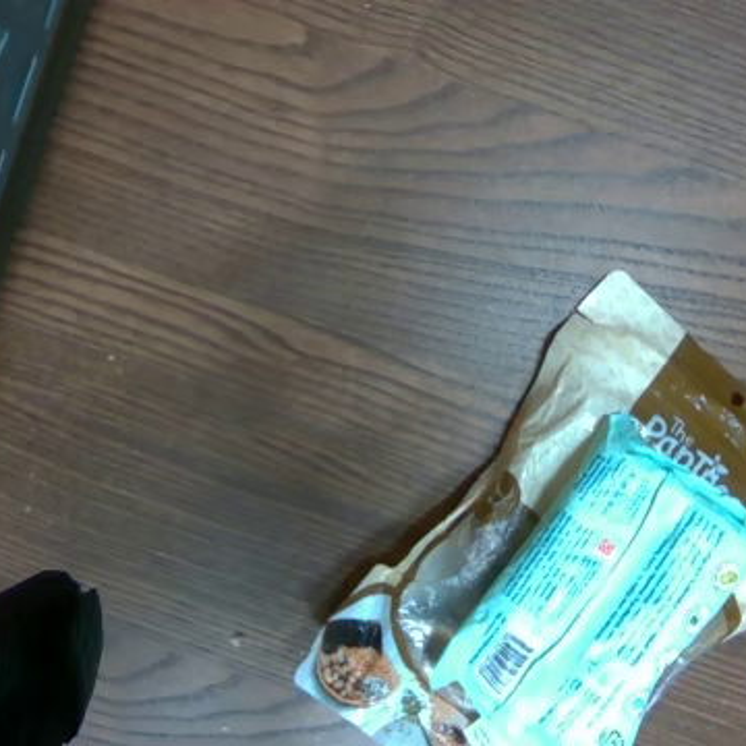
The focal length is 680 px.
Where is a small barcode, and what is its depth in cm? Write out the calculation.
Pixel: (506, 662)
Edge pixels: (489, 686), (519, 641)
Apparent size = √((519 − 489)² + (686 − 641)²) = 54 px
True size ≈ 2.1 cm
Distance from the camera = focal length × true size / apparent size = 680 × 2.1 / 54 = 26.4 cm
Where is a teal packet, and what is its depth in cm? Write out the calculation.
Pixel: (630, 562)
Edge pixels: (517, 556), (674, 664)
Apparent size = √((674 − 517)² + (664 − 556)²) = 191 px
True size ≈ 7.0 cm
Distance from the camera = focal length × true size / apparent size = 680 × 7.0 / 191 = 24.9 cm
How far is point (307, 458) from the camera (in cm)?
30.2
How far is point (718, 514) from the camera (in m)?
0.253
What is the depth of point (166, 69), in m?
0.291
